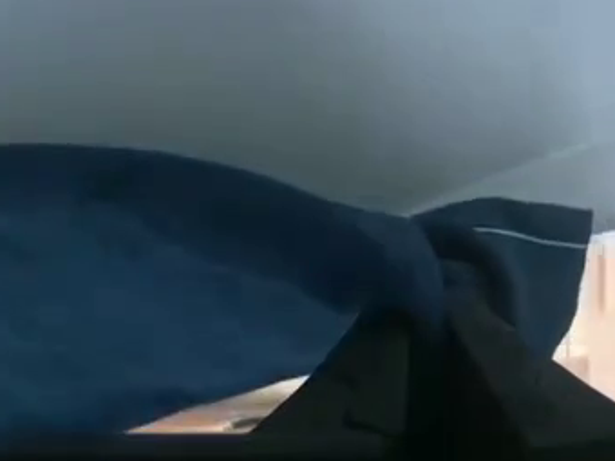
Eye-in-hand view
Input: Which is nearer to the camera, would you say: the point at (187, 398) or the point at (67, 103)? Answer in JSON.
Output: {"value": "point at (67, 103)"}
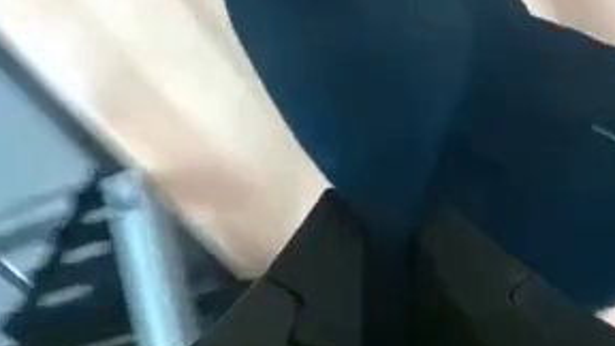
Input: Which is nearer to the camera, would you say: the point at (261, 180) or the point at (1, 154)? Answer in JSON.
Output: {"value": "point at (261, 180)"}
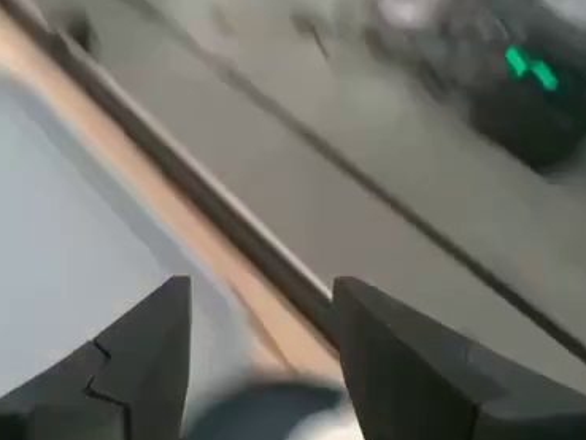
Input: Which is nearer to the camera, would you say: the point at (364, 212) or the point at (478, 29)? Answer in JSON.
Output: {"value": "point at (364, 212)"}
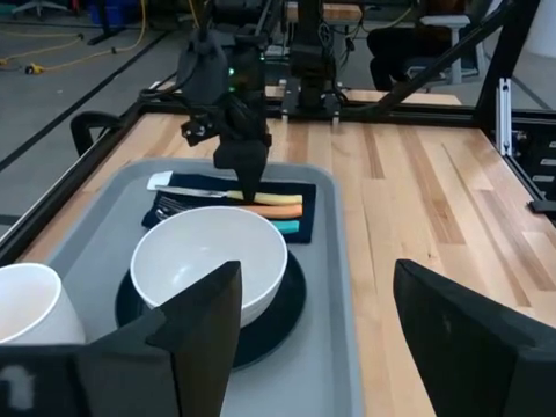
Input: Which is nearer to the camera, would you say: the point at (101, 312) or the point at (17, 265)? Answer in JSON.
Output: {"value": "point at (17, 265)"}
